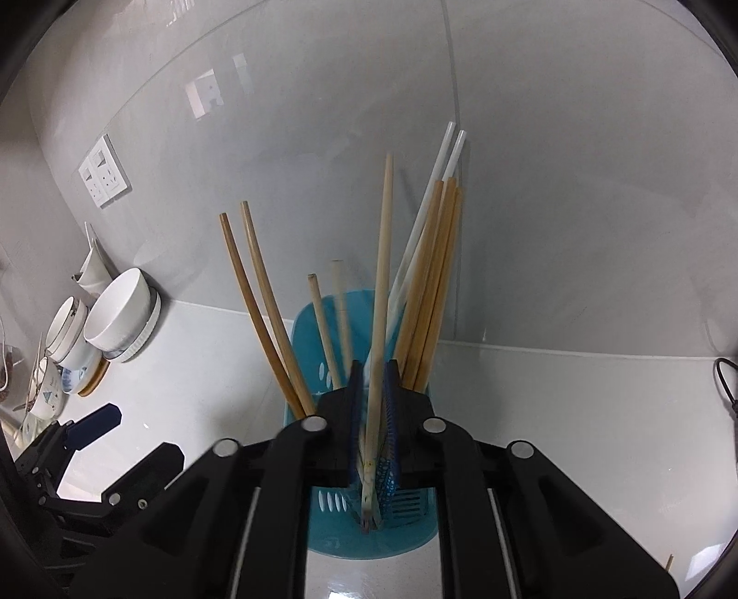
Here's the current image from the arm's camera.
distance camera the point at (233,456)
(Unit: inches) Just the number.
2.4

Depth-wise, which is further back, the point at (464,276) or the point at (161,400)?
point at (161,400)

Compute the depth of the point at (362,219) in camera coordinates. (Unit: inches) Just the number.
8.4

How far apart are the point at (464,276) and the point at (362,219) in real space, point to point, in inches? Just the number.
3.7

